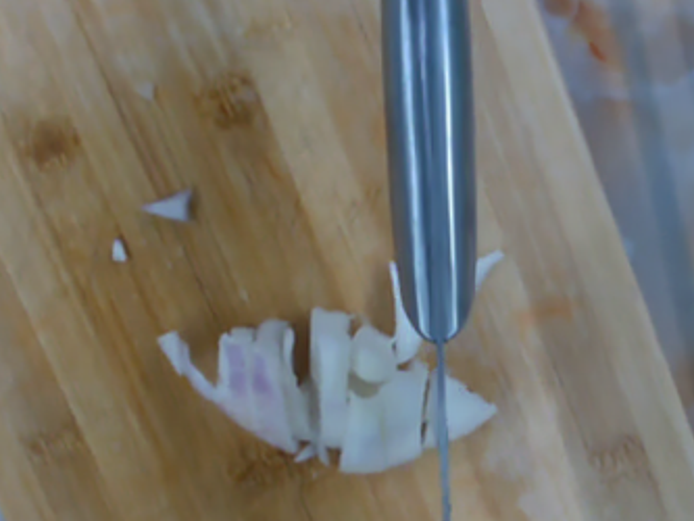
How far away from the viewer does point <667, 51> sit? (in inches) 13
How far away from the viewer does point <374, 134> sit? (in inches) 13
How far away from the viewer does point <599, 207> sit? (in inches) 13
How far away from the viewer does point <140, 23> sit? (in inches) 13
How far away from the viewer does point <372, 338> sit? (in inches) 12
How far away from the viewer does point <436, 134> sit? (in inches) 6
